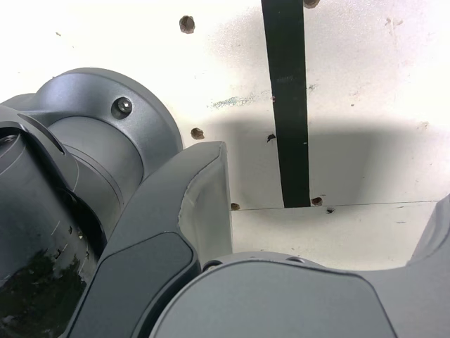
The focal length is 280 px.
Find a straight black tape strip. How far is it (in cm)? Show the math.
Location: (290, 105)
Endpoints: (272, 104), (307, 102)
Size in pixels = sqrt((307 - 272)^2 + (104 - 102)^2) = 35 px
Real size: about 2.0 cm
Distance = focal length * real size / size in pixels = 280 * 2.0 / 35 = 16.0 cm
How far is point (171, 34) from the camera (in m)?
0.151
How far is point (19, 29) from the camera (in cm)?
16.0
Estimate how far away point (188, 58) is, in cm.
15.8
